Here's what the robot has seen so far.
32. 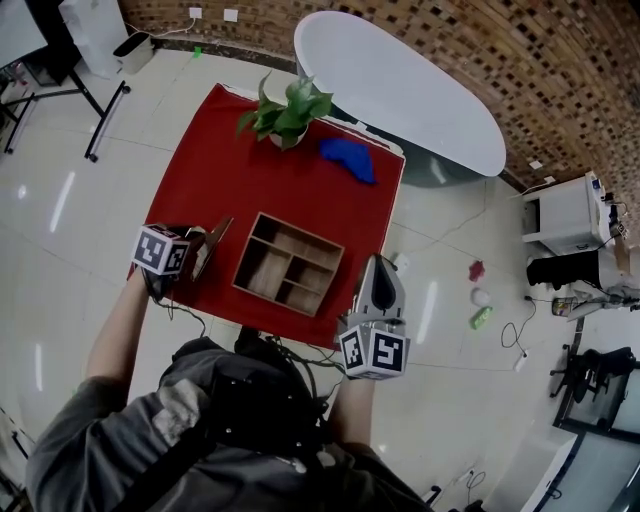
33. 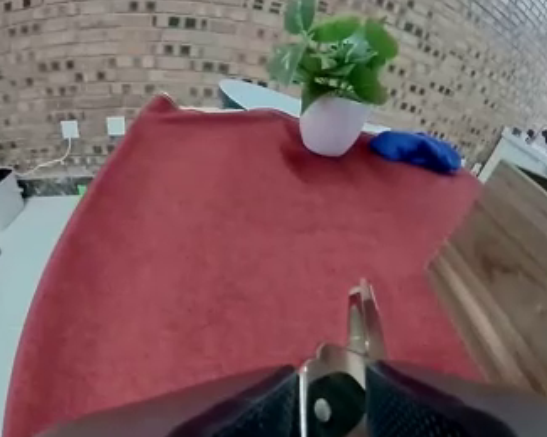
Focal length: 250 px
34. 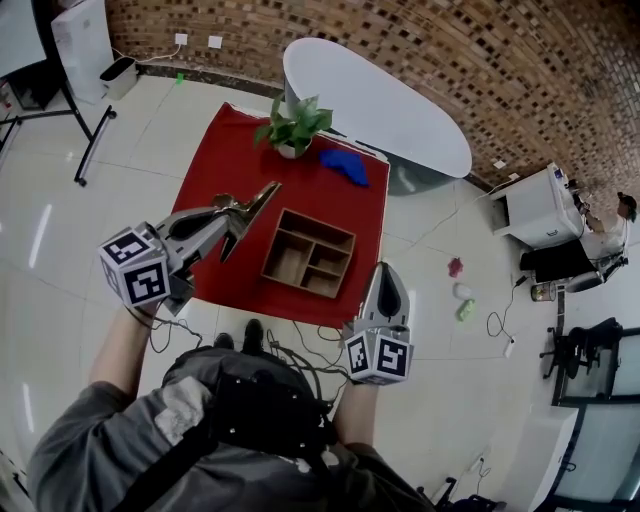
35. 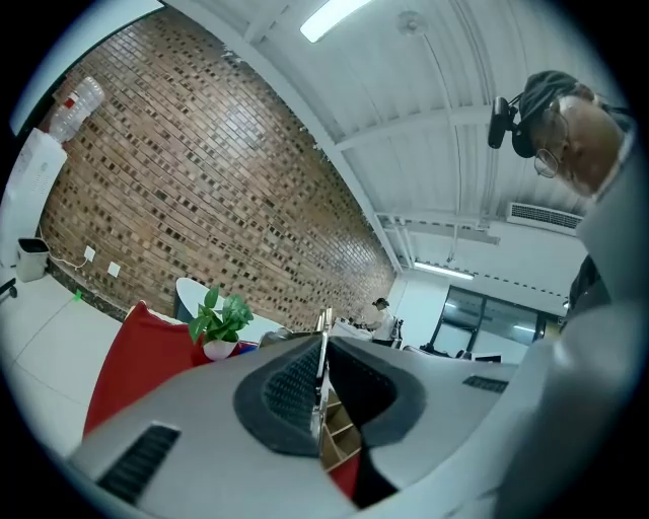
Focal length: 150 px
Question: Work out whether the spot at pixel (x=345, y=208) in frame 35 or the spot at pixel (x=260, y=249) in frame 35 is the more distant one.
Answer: The spot at pixel (x=345, y=208) in frame 35.

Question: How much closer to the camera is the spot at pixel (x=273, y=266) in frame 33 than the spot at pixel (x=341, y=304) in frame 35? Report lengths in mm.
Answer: 2710 mm.

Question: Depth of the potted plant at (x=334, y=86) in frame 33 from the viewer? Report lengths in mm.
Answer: Around 311 mm.

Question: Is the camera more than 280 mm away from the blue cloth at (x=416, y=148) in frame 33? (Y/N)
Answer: Y.

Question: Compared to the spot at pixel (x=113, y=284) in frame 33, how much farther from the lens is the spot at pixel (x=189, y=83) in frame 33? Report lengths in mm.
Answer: Around 1154 mm.

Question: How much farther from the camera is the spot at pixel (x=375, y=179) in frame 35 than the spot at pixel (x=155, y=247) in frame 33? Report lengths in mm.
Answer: 2382 mm.

